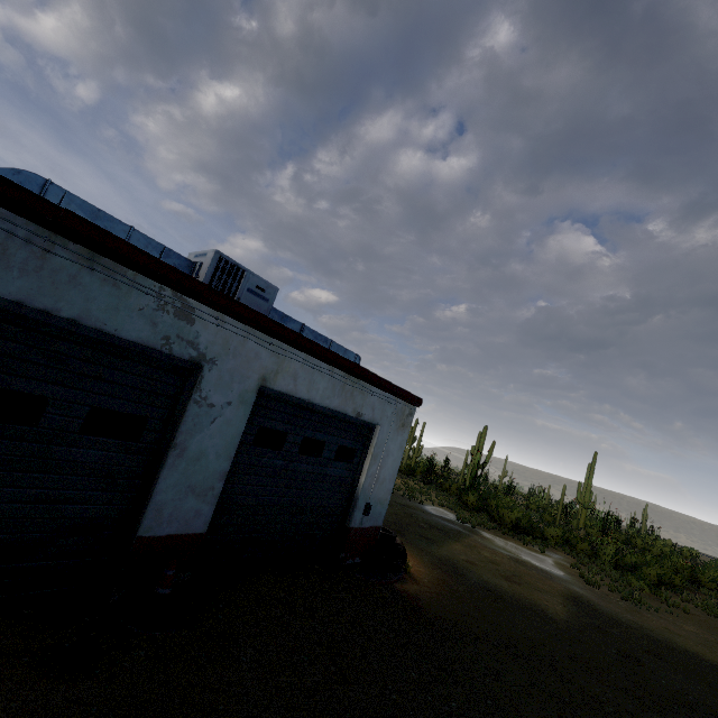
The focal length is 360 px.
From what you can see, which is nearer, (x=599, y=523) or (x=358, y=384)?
(x=358, y=384)

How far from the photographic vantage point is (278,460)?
6578 mm

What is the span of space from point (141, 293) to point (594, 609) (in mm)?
16145

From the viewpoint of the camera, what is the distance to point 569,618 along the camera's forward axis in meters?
10.3

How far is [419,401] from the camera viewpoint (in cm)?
959

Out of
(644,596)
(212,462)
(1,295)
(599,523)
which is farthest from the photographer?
(599,523)

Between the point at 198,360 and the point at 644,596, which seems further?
the point at 644,596

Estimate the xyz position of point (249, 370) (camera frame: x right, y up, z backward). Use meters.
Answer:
(-1.73, -0.19, -5.68)

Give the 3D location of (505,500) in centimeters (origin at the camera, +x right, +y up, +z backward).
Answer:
(1276, -1237, -3130)

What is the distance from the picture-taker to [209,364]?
517 cm

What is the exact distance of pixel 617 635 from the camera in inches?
408

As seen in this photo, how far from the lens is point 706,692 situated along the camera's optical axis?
27.6ft

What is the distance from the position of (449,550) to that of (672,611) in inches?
445

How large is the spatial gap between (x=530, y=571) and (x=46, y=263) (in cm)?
1787

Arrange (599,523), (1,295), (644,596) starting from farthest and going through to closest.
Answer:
1. (599,523)
2. (644,596)
3. (1,295)

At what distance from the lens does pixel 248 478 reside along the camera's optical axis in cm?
613

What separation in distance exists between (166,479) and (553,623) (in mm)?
10531

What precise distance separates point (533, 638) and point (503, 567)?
6.47m

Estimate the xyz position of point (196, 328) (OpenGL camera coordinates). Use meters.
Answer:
(-2.24, 0.43, -4.97)

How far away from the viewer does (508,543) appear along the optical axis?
67.4 ft

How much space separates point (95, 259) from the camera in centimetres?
402

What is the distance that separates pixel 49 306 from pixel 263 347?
2.67m

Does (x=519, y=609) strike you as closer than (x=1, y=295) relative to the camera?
No
